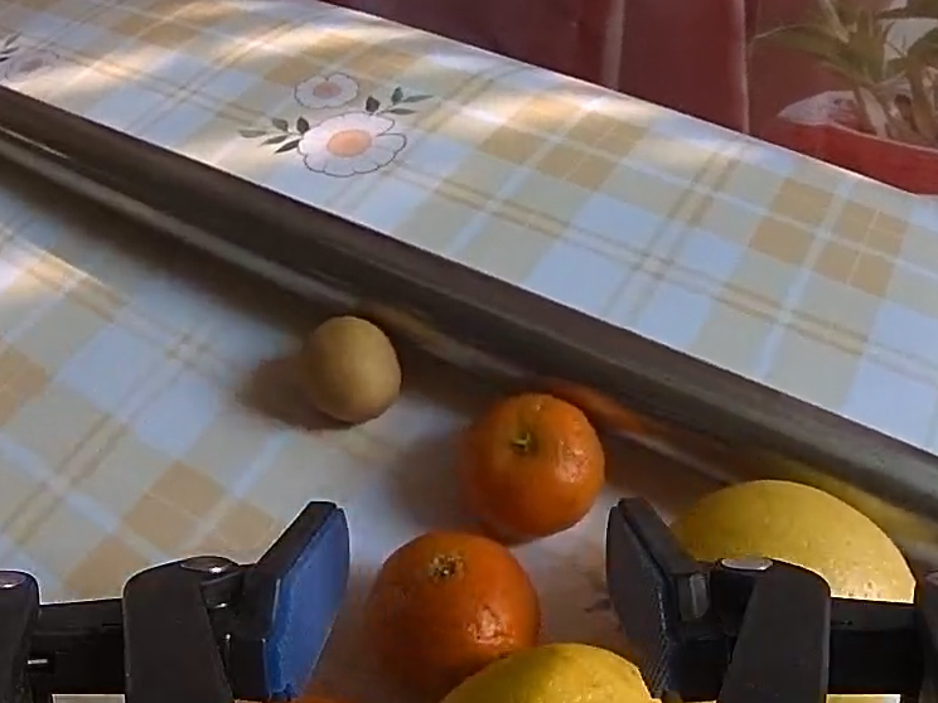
If someone behind the camera can't find the yellow-green round fruit at x=797, y=524, should I say check to the right or left of the orange at x=531, y=451?
A) right
B) left
Answer:
A
Seen from the camera, does reaching the yellow-green round fruit at x=797, y=524 from its right put the hand between the orange at x=531, y=451 and the yellow-green round fruit at x=797, y=524?
A) yes
B) no
Answer:
B
